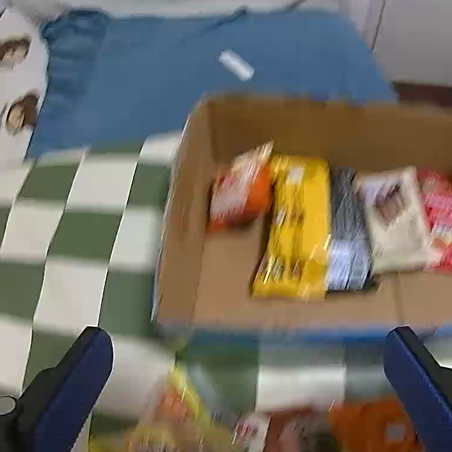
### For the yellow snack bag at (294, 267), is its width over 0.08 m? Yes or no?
No.

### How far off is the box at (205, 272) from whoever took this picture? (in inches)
Its depth is about 14 in.

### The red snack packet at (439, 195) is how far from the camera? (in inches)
Depth: 16 in.

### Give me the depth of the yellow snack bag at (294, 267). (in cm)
I'd say 33 cm.

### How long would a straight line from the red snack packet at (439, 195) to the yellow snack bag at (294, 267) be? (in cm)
I get 21 cm.

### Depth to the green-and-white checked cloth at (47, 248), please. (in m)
That's 0.36 m.

